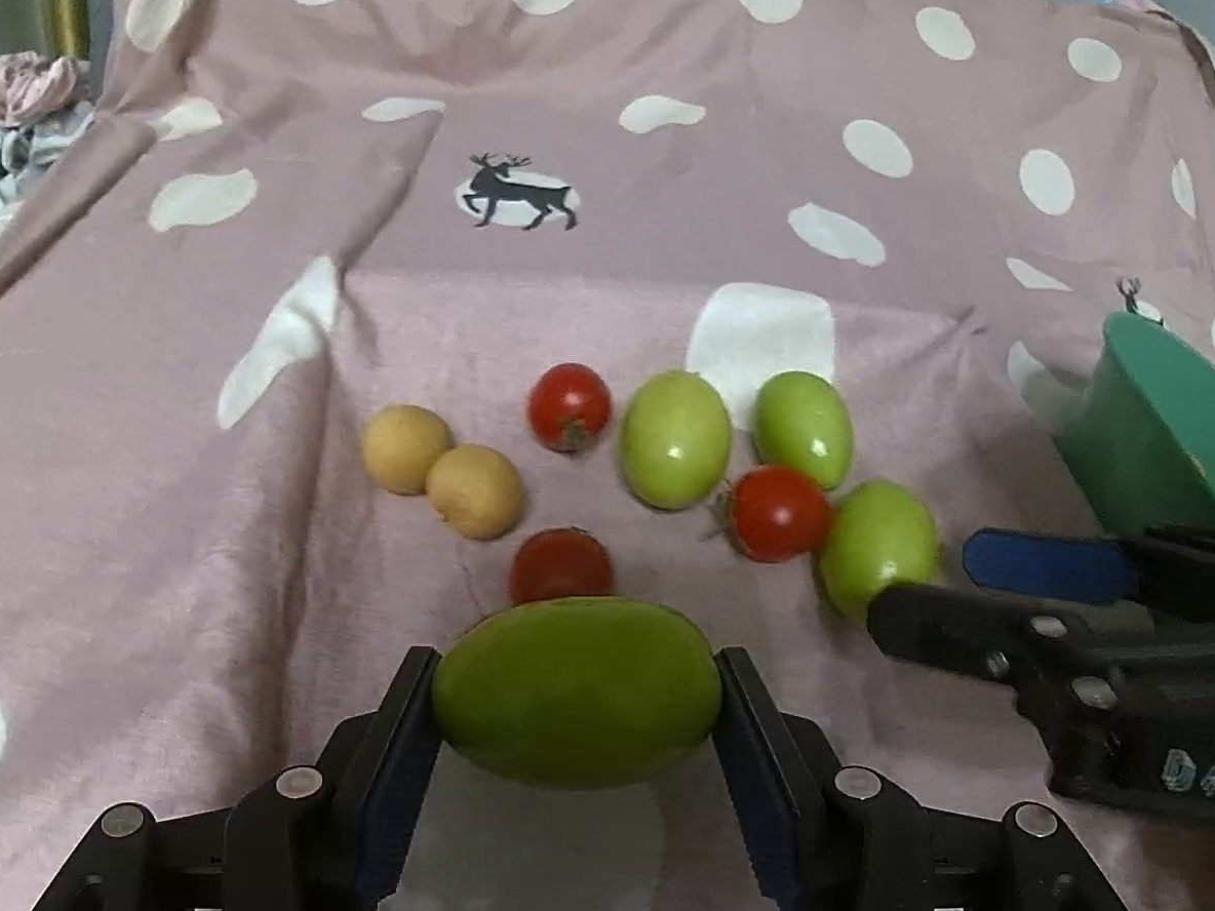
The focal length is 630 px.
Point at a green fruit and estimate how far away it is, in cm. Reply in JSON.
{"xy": [564, 692], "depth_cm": 9.5}
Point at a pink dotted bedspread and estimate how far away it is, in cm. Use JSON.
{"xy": [80, 544], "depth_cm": 15.6}
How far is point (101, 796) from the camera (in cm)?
9.2
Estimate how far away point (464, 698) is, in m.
0.098
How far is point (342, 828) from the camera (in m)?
0.070
